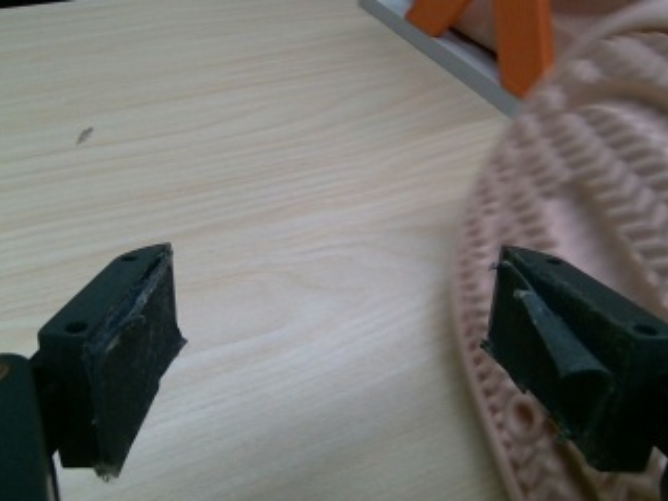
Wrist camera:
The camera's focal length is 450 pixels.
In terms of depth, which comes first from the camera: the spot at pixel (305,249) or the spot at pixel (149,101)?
the spot at pixel (305,249)
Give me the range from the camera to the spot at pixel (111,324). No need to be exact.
approx. 0.07 meters
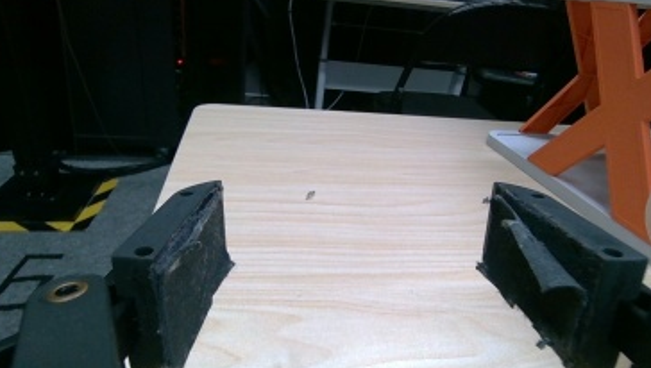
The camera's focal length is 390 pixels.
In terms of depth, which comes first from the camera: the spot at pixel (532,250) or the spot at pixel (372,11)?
the spot at pixel (532,250)
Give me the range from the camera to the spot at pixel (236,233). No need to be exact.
approx. 0.26 meters
